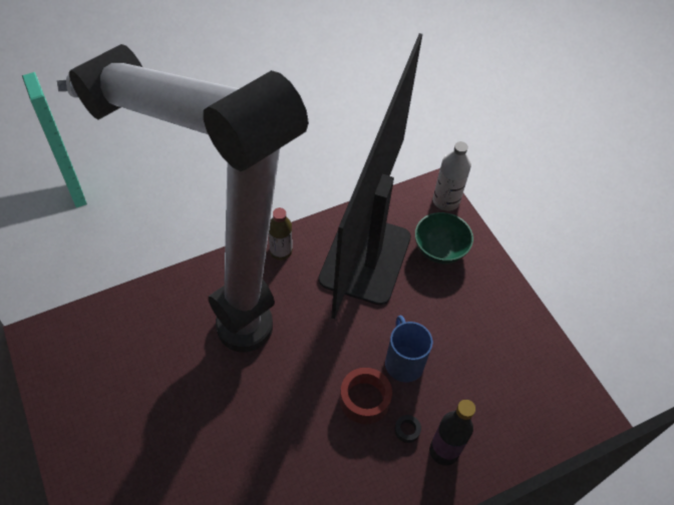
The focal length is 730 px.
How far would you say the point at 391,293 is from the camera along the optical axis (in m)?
1.640

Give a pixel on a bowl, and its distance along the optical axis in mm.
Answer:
(443, 237), 1734 mm

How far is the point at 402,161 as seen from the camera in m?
2.895

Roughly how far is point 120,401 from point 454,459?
0.682m

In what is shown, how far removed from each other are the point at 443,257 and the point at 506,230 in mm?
1097

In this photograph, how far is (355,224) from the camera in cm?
131.8

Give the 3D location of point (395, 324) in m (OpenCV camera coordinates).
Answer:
(0.125, 0.153, 1.553)

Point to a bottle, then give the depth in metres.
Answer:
(452, 434), 1.316 metres

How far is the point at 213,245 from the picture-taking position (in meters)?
2.637

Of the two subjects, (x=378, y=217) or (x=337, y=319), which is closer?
(x=378, y=217)

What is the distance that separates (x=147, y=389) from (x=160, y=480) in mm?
194

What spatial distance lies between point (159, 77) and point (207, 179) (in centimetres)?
174.1

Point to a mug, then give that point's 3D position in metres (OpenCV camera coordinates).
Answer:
(408,346), at (0.154, 0.202, 1.570)

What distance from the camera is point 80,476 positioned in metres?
1.393

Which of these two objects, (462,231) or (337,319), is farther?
(462,231)

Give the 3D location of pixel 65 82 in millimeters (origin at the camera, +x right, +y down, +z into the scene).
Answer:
(-526, -330, 1393)

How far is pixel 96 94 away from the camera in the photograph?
3.915 feet

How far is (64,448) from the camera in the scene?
55.95 inches

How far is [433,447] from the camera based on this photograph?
1.414 meters

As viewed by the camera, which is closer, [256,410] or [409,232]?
[256,410]
